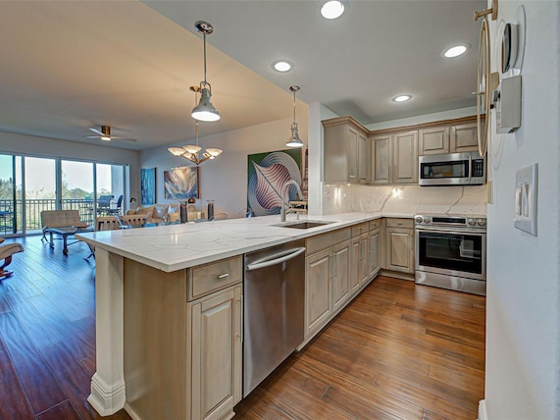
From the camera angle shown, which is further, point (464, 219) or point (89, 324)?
point (464, 219)

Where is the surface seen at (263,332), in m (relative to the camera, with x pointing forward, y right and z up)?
(1.46, -0.09, -0.71)

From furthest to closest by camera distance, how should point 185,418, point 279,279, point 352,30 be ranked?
point 352,30
point 279,279
point 185,418

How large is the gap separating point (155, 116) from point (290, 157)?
2.79 metres

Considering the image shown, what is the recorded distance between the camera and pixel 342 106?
3.53 metres

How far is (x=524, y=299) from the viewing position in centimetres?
57

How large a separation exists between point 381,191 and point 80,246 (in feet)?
21.4

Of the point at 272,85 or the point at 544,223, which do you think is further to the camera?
the point at 272,85

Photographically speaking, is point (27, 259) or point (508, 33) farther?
point (27, 259)

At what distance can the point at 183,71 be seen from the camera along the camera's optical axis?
317 centimetres

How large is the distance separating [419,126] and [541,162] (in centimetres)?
357

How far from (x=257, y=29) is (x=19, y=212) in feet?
28.2

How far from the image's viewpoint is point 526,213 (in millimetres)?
519

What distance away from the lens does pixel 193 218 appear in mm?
4884

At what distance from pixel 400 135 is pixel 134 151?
8540mm

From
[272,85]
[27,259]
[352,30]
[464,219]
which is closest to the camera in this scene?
[352,30]

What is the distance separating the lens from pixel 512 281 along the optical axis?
694 millimetres

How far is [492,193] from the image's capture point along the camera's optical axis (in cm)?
111

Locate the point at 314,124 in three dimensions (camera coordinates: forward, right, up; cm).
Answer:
(339, 48, 117)

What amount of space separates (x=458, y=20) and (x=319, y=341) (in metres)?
2.66

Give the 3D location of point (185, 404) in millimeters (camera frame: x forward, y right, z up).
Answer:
(1103, -404, -841)

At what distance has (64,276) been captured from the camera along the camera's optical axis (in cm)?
368

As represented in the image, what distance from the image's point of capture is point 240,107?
4.50 meters
